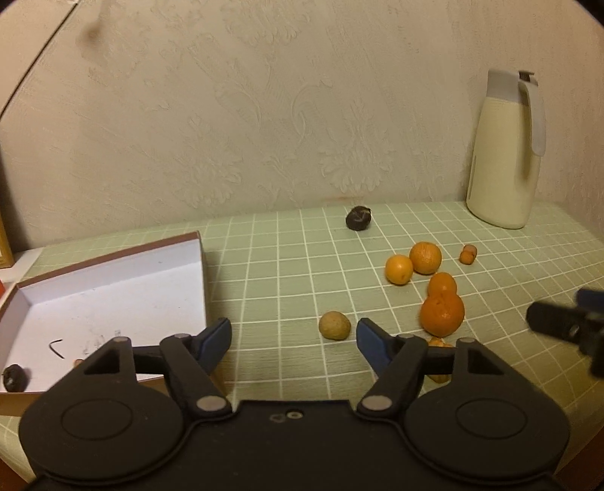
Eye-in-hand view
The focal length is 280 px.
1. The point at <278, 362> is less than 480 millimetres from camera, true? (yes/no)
yes
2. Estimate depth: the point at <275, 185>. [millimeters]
471
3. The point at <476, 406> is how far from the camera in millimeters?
51
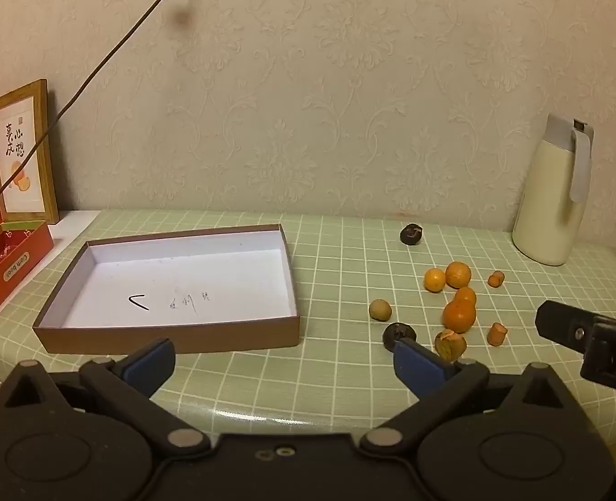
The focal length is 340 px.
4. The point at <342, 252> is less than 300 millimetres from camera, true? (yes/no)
no
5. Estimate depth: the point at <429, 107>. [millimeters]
542
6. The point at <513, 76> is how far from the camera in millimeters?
483
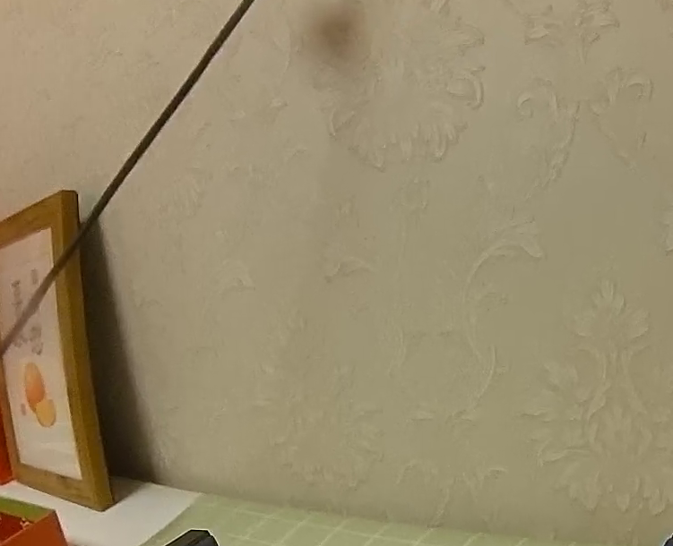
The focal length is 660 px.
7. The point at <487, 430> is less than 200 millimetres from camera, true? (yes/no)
no
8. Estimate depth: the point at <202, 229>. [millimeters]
616
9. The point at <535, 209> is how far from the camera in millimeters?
431
